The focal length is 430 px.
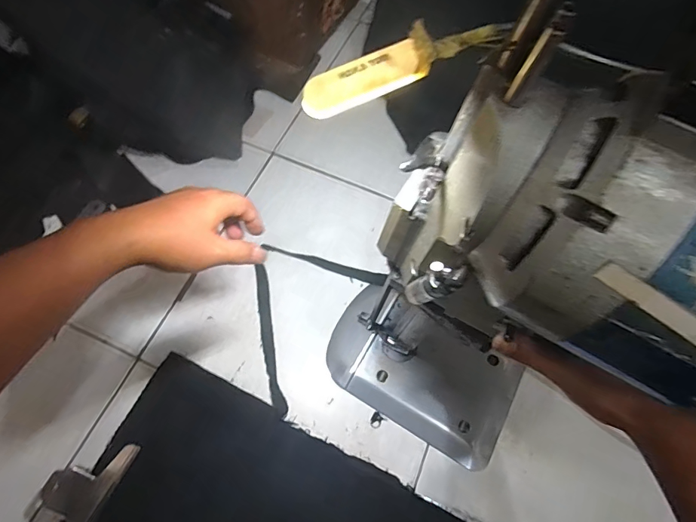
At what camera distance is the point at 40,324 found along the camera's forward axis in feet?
0.85

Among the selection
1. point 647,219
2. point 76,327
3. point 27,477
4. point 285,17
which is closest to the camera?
point 647,219

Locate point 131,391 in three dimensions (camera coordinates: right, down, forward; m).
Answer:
(-0.284, 0.170, 0.545)

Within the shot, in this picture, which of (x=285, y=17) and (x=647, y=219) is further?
(x=285, y=17)

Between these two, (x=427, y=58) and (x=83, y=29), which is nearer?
(x=427, y=58)

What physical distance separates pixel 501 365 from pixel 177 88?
59.0cm

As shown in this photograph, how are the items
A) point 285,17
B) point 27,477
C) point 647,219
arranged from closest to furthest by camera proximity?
point 647,219, point 27,477, point 285,17

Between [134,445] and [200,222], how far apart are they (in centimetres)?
33.6

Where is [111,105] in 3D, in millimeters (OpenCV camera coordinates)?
(-364, -238, 636)

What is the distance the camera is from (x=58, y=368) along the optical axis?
54.9cm

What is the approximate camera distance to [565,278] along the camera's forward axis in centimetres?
21.8

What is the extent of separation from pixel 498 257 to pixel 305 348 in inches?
15.70

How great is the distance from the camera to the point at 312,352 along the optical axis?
0.60 metres

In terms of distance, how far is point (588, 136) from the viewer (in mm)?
216

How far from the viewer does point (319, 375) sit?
1.918 feet

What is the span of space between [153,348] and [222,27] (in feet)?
1.69

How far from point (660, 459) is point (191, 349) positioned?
51.4 cm

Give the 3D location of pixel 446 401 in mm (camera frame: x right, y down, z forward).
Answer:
(130, 189, 585)

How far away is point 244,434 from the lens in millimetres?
529

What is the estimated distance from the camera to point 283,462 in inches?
20.34

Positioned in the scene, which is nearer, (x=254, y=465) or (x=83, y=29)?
(x=254, y=465)

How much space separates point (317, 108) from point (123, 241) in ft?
0.55

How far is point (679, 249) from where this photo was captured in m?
0.20
